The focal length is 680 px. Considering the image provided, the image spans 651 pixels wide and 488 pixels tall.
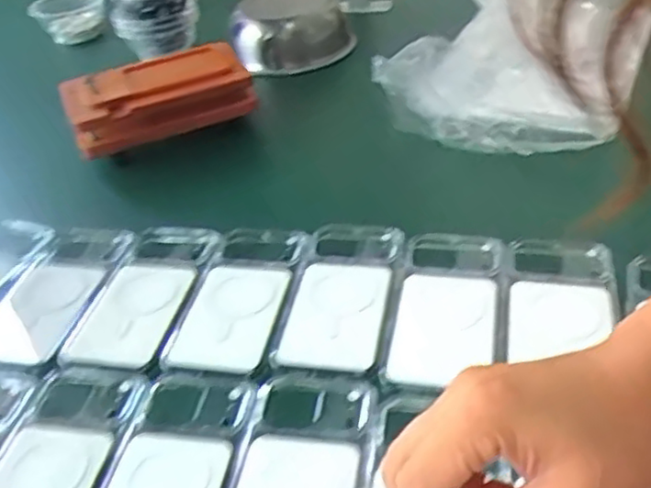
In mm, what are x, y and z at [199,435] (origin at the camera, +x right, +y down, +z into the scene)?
(-83, 126, 444)

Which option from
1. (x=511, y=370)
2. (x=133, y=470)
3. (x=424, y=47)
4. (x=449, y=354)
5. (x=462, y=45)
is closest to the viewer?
(x=511, y=370)

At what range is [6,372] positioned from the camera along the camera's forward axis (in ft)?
1.643

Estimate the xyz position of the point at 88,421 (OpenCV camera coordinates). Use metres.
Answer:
(-0.162, 0.122, 0.463)

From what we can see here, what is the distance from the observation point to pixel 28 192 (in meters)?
1.207

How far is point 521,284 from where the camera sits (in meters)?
0.522

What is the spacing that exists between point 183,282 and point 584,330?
316 millimetres

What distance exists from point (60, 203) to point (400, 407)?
0.970 m

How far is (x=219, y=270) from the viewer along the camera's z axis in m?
0.567

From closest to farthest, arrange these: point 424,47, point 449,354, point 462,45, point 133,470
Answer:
point 133,470, point 449,354, point 424,47, point 462,45

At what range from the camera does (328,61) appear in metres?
0.901

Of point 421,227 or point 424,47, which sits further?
point 421,227

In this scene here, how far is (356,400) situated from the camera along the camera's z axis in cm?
45.3

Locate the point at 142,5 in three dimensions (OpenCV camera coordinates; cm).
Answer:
(-23.6, -30.8, 87.3)

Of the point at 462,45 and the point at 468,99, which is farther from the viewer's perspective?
the point at 462,45

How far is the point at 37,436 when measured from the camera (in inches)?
17.92

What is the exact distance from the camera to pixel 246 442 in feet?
1.425

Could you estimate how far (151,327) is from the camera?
0.527 m

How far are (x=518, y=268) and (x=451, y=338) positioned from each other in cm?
9.4

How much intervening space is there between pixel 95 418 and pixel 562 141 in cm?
50.6

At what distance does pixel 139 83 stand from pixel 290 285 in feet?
1.094

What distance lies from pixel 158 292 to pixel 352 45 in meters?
0.517
